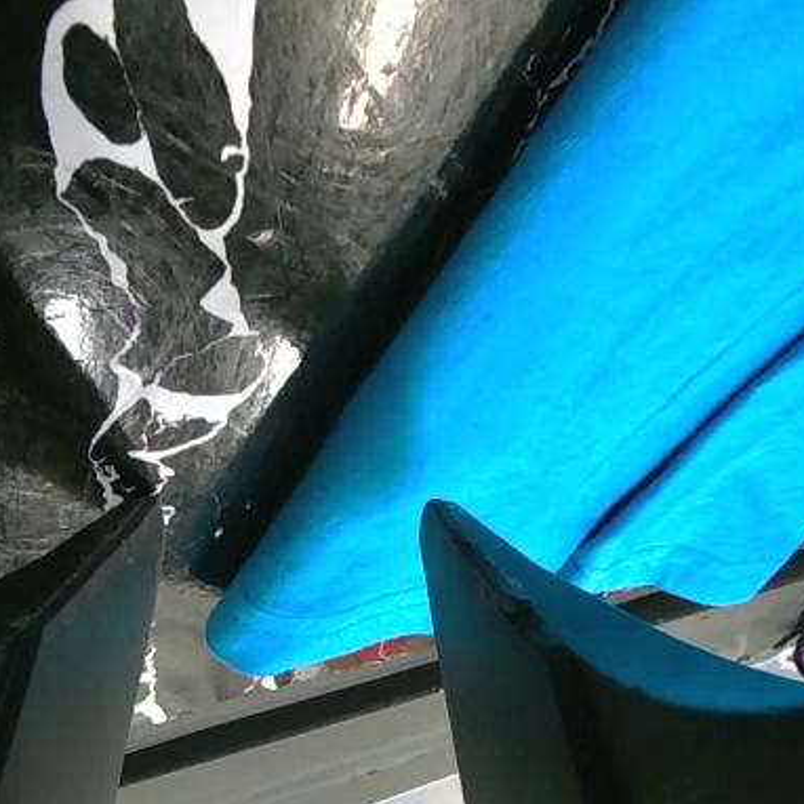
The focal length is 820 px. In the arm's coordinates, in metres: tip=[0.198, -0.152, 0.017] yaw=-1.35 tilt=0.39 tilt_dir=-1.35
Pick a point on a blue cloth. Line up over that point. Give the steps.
Blue cloth: pixel (752, 139)
Going straight down, the gripper lands at: (285, 516)
Error right in the picture ≈ 0.079 m
Error up in the picture ≈ 0.058 m
Picture right, in the arm's axes = (cos(yaw), sin(yaw)) = (cos(-1.35), sin(-1.35)) = (0.219, -0.976)
Picture up, in the arm's axes = (-sin(yaw), cos(yaw)) = (0.976, 0.219)
Move = error right × picture right + error up × picture up = 0.079 × (0.219, -0.976) + 0.058 × (0.976, 0.219) = (0.074, -0.064) m
New position = tip + move = (0.198, -0.152) + (0.074, -0.064) = (0.272, -0.216) m
Length of the move = √(0.074² + (-0.064)²) = 0.098 m
Lined up before moving (within 0.02 m)? 0.098 ≥ 0.02, so no
